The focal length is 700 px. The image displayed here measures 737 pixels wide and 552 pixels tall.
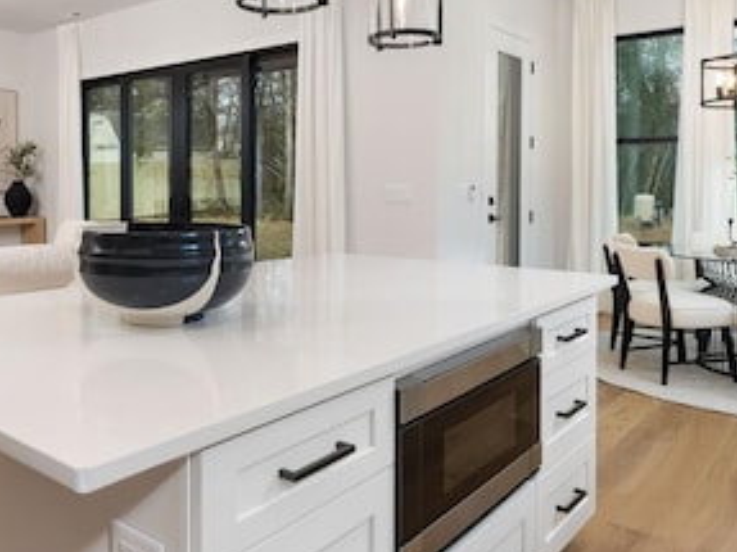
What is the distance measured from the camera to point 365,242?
501cm

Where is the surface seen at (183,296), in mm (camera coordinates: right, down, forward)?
(-400, 41, 1474)

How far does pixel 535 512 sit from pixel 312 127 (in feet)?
11.2

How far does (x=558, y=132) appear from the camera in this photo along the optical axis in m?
6.39

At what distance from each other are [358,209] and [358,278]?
104 inches

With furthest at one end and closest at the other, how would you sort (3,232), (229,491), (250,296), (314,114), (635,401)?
(3,232)
(314,114)
(635,401)
(250,296)
(229,491)

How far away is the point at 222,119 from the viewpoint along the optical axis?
18.8 feet

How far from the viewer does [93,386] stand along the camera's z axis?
3.73 feet

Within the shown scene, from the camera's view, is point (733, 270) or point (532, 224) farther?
point (532, 224)

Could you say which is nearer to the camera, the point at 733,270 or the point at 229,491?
the point at 229,491

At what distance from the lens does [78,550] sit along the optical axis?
116cm

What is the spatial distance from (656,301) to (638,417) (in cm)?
92

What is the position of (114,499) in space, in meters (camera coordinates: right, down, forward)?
(-0.40, 0.34, 1.08)

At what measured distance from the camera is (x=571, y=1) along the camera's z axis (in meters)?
6.20

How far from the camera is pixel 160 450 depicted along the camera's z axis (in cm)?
91

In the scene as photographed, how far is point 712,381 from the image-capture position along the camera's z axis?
4.56m

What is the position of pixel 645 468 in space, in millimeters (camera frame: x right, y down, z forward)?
(1108, 768, 3250)

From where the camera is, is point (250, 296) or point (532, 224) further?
point (532, 224)

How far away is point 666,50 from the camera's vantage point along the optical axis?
19.8 ft

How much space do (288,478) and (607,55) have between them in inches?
226

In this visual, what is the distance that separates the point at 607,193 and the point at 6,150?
595 cm

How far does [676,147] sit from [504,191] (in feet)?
4.95

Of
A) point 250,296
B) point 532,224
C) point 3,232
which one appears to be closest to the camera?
point 250,296
